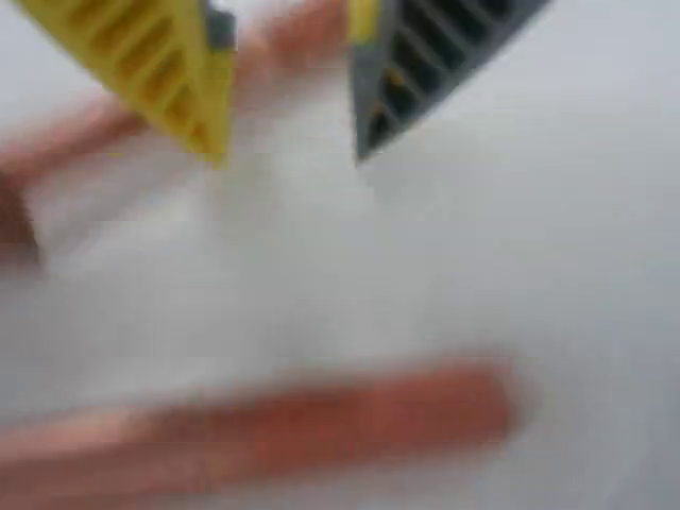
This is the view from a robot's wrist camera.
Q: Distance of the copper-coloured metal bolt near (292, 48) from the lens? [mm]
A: about 106 millimeters
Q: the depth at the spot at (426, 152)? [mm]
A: about 125 millimeters
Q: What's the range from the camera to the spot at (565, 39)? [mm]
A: about 116 millimeters
